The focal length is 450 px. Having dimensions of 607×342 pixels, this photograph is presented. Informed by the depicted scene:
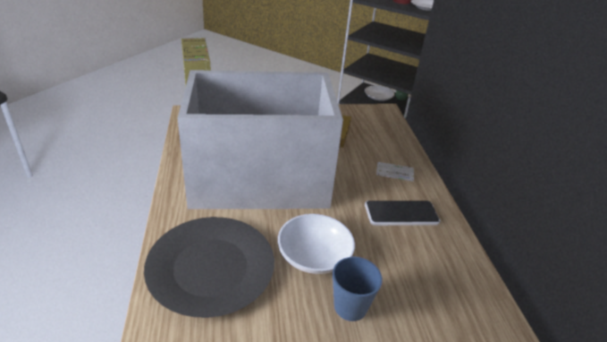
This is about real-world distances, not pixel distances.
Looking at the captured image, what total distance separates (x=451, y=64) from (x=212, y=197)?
0.656m

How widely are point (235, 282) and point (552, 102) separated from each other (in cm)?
61.2

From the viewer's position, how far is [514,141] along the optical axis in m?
0.865

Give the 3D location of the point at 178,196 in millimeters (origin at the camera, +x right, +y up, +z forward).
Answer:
(-271, -55, 950)

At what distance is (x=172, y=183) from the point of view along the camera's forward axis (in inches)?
38.72

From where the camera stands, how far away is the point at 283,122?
2.673 ft

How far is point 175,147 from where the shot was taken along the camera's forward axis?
1093mm

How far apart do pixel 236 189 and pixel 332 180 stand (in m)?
0.195

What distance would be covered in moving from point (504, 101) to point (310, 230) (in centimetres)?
45.4

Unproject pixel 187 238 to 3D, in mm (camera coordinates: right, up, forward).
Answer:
(-223, -129, 844)

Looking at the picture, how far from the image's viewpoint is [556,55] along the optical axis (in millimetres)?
747

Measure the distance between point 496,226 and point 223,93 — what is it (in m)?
0.634

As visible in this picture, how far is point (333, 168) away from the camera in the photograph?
35.10 inches

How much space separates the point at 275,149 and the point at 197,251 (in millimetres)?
240

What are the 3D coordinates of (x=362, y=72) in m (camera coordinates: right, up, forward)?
(0.288, 0.489, 2.219)

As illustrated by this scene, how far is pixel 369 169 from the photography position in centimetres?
107.8

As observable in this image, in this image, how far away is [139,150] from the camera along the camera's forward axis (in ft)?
8.090

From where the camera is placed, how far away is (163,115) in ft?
9.114
